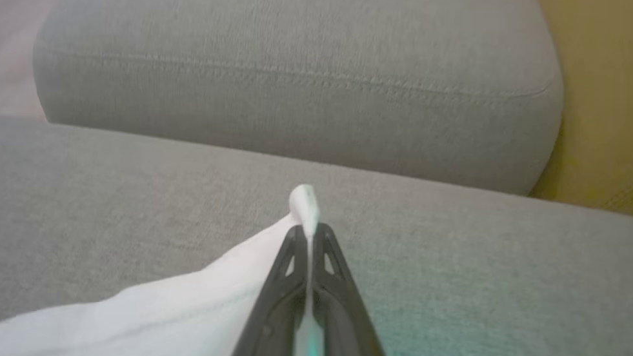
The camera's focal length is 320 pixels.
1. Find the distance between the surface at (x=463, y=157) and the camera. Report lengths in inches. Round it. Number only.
12
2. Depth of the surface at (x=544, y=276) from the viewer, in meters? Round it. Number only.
0.13
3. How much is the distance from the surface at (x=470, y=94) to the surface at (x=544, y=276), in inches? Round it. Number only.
7
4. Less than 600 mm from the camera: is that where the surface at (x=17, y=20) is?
Nope
